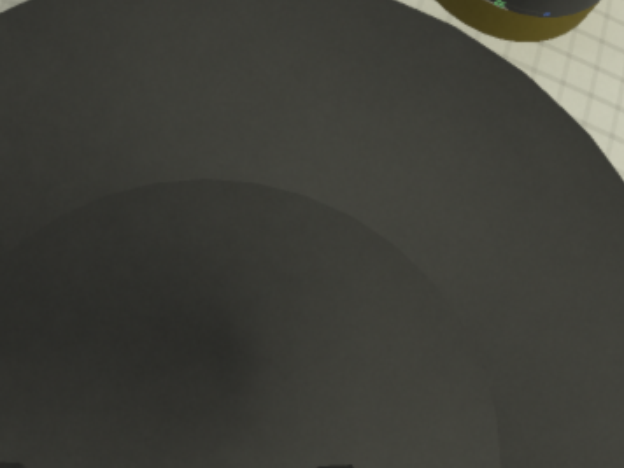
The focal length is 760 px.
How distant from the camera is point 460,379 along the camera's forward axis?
6.70 inches

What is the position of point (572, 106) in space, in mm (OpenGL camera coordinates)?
(69, 32, -190)

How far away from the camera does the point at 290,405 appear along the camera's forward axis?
6.51 inches

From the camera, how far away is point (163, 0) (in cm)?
17.0

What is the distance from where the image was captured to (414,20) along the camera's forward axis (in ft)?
0.571

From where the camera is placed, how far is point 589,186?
0.171 metres

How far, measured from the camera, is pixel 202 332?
0.166m

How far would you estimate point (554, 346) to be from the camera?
168 mm

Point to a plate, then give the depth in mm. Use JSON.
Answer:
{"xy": [212, 311], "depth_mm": 167}

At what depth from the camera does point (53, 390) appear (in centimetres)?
16.0
